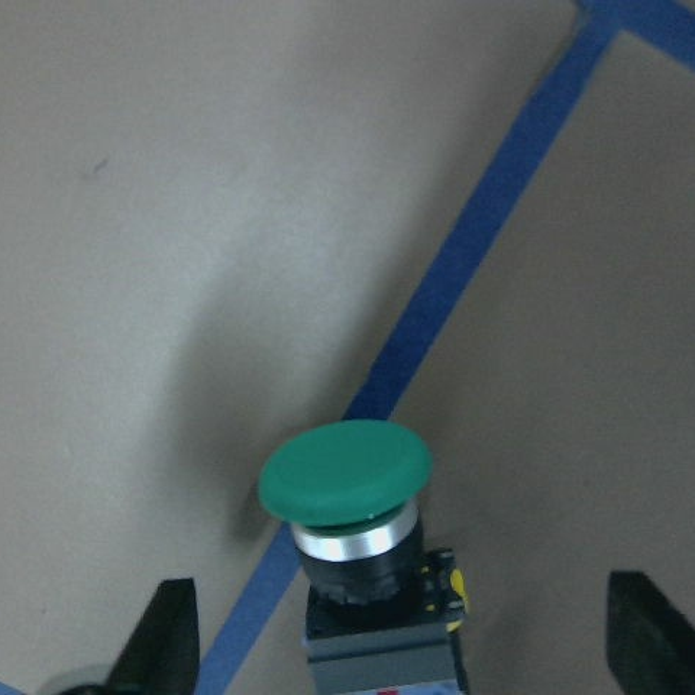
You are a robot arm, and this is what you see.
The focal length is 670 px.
**What is the full left/right, up/down, forward/back move of the jaws toward the green-capped button located at (348, 471)? (in cm) Digits only. Count right and up and forward as positive.**
-1.1, 3.3, -1.1

